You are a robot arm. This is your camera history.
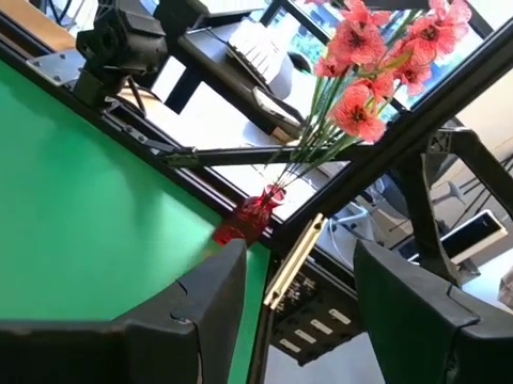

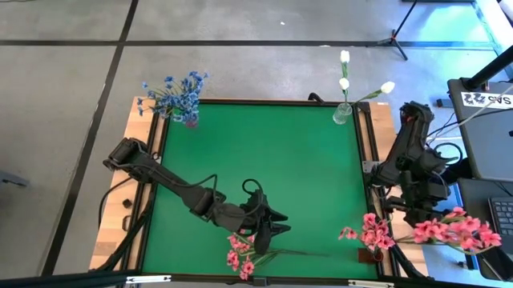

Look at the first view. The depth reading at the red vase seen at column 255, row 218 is 517 millimetres.
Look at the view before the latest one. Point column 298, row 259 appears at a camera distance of 512 millimetres.
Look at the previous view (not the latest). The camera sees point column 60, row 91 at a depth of 477 millimetres.
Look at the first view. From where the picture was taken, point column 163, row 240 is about 441 millimetres away.
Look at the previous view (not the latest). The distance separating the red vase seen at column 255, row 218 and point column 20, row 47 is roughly 420 millimetres.
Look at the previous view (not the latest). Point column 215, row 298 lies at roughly 72 millimetres from the camera.
